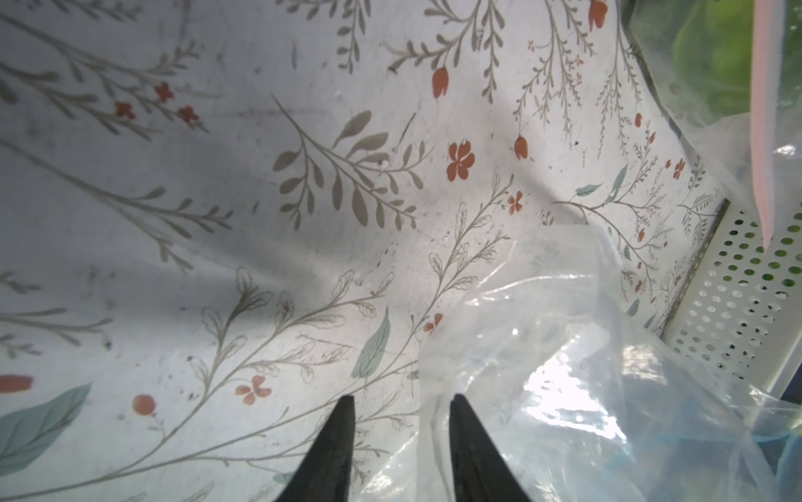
What is the fingertip distance to the white perforated basket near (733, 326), in m?
0.381

